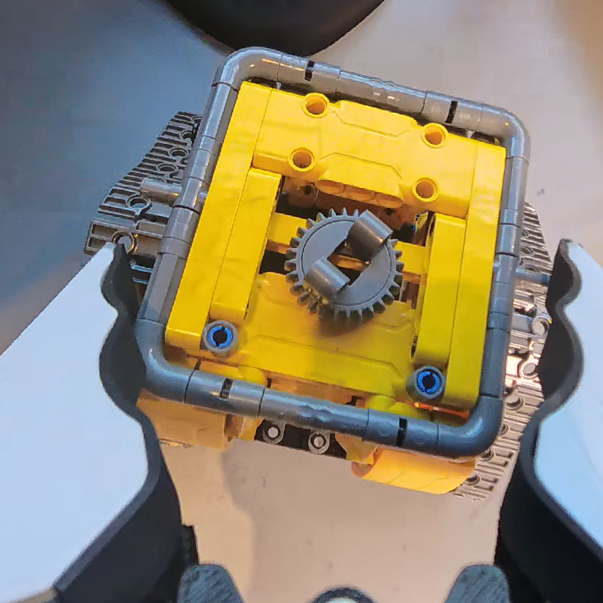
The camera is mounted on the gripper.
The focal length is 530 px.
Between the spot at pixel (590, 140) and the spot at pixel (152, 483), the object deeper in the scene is the spot at pixel (590, 140).
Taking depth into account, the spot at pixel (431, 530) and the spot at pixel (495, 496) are three centimetres apart.
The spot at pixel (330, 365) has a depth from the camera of thirteen centimetres.
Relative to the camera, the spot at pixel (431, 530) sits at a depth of twenty-two centimetres.
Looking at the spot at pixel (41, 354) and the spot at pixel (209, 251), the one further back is the spot at pixel (209, 251).
